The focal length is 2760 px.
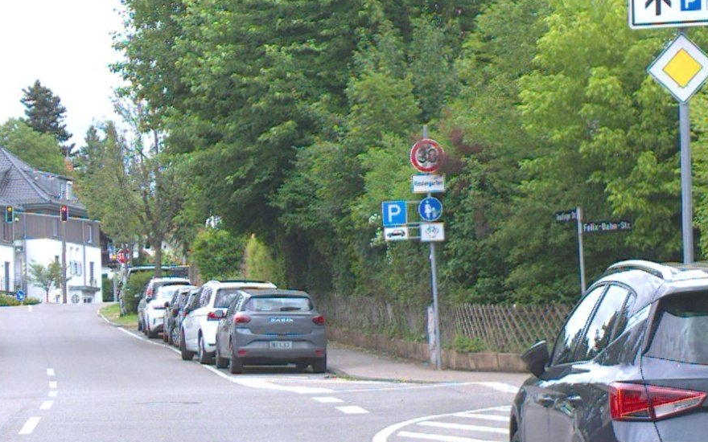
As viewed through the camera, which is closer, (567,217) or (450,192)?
(567,217)

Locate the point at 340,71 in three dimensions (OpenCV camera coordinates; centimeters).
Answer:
(-32, -346, 6473)

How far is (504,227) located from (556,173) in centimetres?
129

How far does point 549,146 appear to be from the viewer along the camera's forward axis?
47832 millimetres

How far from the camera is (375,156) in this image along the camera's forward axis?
5676 centimetres

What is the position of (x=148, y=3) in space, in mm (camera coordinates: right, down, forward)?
(-5320, -5615, 71435)

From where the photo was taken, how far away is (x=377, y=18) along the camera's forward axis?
64406 millimetres

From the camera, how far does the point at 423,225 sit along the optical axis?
48933 millimetres

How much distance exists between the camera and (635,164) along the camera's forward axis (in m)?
44.8

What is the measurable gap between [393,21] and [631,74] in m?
25.7

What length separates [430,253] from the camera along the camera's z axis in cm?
5243

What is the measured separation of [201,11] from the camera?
66034 mm

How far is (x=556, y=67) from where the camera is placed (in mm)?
48164

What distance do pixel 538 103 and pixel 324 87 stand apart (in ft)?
56.2

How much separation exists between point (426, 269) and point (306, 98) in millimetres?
11692

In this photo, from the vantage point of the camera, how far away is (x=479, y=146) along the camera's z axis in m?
48.9

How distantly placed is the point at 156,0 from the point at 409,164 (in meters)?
18.8

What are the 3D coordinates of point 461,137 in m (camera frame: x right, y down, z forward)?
(1.89, -1.46, 48.98)

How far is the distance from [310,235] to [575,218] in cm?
2762
